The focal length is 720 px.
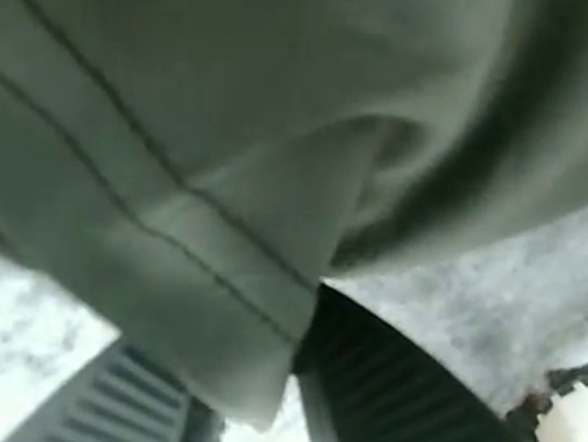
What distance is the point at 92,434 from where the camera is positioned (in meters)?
0.09

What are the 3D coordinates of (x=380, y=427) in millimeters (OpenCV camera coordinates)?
(11, 26, 93)

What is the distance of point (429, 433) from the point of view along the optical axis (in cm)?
9.1

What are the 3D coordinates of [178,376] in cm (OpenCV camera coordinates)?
(-1.6, 2.2, 10.4)

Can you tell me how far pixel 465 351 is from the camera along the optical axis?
0.21 metres

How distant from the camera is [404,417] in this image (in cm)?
9.4

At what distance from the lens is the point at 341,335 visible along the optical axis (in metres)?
0.11

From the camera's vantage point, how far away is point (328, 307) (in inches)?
4.67

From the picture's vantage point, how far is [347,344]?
0.11 m

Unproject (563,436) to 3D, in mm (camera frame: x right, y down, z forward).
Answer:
(90, 71, 245)

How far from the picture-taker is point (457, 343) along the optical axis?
0.20 m

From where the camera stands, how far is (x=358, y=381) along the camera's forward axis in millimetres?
101
